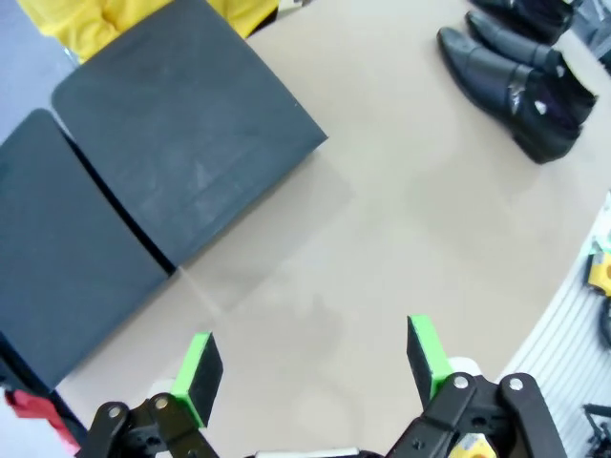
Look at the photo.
**Question:** Identify whichever of pixel (121, 87) and pixel (565, 81) lies farther from the camera. Return JSON.
**Answer:** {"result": "pixel (565, 81)"}

**Question:** Find the distance between pixel (491, 252) and the camera. Report lengths in cm. Return JSON.
**Answer:** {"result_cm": 43.3}

**Question:** please estimate depth for pixel (283, 313)
Report lengths in cm. Return JSON.
**Answer:** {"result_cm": 39.6}

**Question:** How far is pixel (121, 87) to pixel (491, 252)? Report lengths in cm. Return JSON.
**Answer:** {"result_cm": 50.2}

